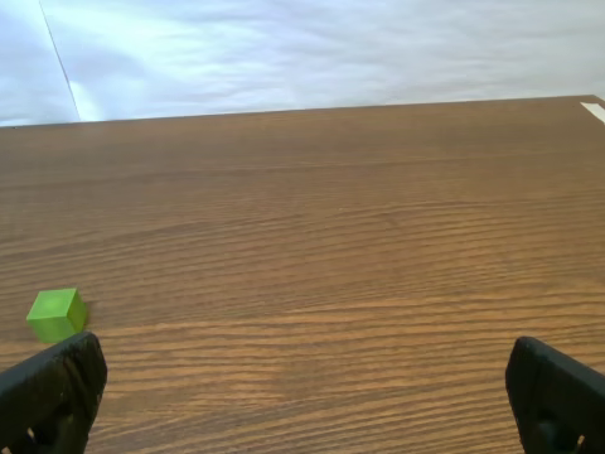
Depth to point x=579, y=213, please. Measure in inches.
16 inches

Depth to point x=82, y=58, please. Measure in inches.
21 inches

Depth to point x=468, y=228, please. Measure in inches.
15 inches

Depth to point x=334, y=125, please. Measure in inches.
22 inches

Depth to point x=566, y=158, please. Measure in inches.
20 inches

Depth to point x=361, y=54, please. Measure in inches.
23 inches

